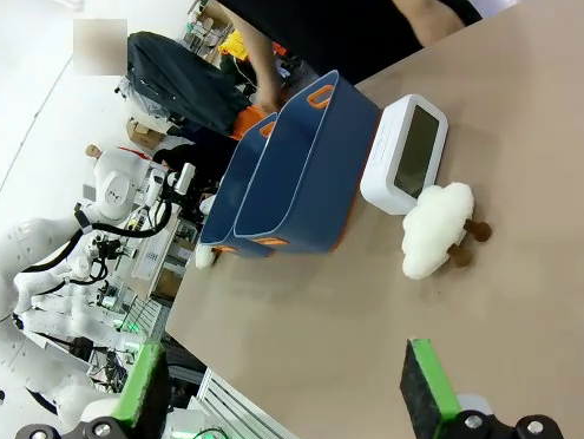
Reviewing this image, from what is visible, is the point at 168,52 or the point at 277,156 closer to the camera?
the point at 277,156

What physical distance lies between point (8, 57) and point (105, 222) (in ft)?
15.222

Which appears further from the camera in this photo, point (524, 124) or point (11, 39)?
point (11, 39)

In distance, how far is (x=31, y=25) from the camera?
13.700 ft

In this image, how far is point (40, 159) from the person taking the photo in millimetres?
4284

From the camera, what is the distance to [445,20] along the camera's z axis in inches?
24.12

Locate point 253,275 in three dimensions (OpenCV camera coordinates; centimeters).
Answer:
(-7.6, 10.9, 82.5)

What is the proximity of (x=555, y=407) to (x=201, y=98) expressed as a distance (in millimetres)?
1706

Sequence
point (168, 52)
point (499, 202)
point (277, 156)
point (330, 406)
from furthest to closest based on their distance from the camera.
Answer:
1. point (168, 52)
2. point (277, 156)
3. point (330, 406)
4. point (499, 202)

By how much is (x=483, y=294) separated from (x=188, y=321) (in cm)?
84.5

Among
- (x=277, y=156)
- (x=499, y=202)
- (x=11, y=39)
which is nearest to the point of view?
(x=499, y=202)

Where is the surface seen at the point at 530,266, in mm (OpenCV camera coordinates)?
(208, 39, 331)

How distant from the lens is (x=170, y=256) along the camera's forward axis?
7.293ft

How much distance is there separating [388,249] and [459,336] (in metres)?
0.167

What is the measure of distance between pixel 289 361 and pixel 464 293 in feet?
0.961

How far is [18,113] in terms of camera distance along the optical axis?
413.4 centimetres

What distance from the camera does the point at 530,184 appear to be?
1.192ft

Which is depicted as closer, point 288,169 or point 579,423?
point 579,423

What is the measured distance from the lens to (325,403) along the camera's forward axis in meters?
0.480

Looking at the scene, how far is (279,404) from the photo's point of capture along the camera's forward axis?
556mm

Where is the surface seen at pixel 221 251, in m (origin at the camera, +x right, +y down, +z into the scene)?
(-0.176, 0.080, 1.049)

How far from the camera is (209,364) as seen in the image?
2.690ft

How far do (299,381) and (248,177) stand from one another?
0.525m
